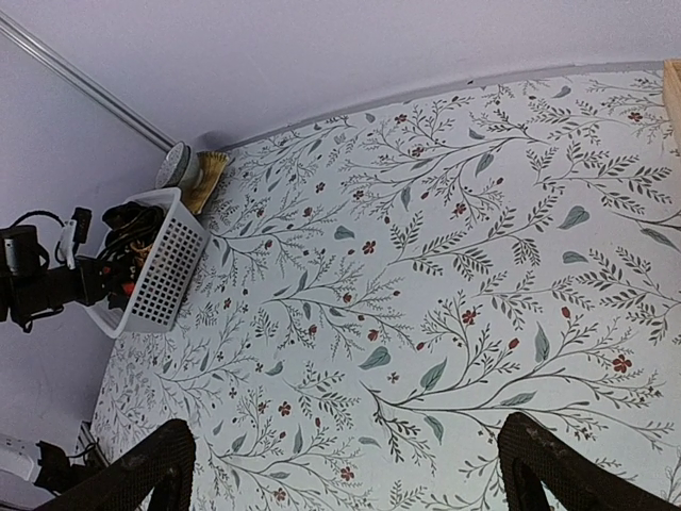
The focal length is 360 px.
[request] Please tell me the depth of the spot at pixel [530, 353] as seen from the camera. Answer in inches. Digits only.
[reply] 10.0
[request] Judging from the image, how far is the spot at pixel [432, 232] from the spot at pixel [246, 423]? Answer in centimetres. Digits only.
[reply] 30.3
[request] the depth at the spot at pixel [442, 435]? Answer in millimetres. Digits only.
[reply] 266
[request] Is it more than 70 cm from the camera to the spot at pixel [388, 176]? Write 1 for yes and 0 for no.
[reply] 0
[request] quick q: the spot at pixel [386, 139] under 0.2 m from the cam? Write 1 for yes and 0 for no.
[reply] 0
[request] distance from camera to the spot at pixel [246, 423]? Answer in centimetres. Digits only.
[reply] 38.7
